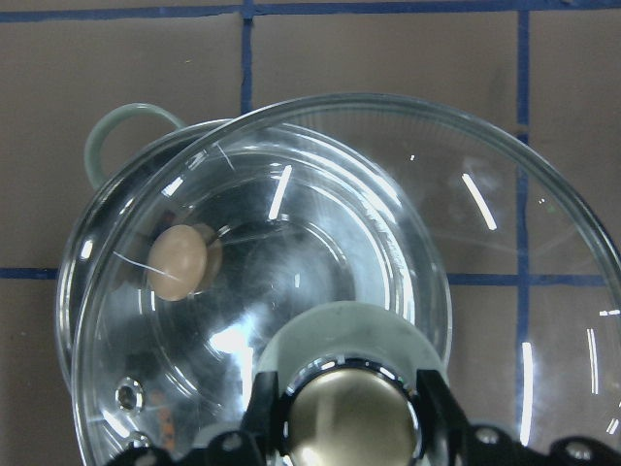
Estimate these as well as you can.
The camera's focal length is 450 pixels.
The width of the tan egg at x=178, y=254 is 0.03 m.
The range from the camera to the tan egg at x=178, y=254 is 0.24 m.
